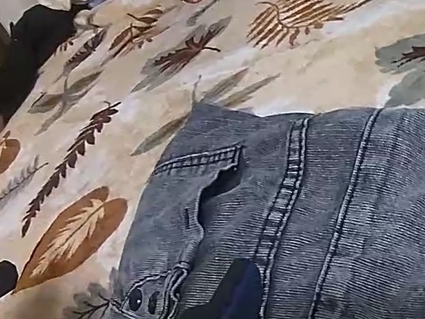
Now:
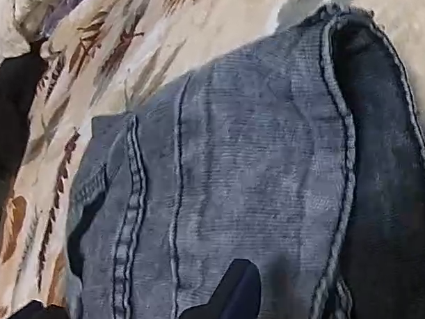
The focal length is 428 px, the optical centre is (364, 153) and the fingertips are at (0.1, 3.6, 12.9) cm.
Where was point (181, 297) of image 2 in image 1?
[337, 261]
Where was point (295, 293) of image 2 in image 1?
out of view
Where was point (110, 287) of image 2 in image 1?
[255, 241]
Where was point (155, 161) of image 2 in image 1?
[319, 160]
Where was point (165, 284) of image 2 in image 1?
[317, 250]
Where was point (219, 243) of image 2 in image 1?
[388, 229]
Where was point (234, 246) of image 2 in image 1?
[400, 233]
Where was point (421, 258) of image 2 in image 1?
out of view
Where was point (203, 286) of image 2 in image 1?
[361, 257]
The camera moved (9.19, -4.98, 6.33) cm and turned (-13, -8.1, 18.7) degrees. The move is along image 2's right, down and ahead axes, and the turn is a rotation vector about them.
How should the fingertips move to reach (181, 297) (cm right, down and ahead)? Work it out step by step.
Match in image 1: (337, 261)
Lens distortion: too large to triangulate
Depth ≈ 13.9 cm
Right of the camera ≈ -6.6 cm
Down from the camera ≈ 5.2 cm
Offset = (right, down, depth) - fingertips = (-6.6, 5.2, 13.9) - (0.1, 3.6, 12.9) = (-6.7, 1.6, 1.0) cm
Between the fingers? no
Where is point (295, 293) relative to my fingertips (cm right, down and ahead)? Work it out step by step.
Match in image 1: out of view, so can't triangulate
Depth ≈ 12.6 cm
Right of the camera ≈ -2.1 cm
Down from the camera ≈ 4.3 cm
Offset = (right, down, depth) - fingertips = (-2.1, 4.3, 12.6) - (0.1, 3.6, 12.9) = (-2.2, 0.7, -0.3) cm
Between the fingers? maybe
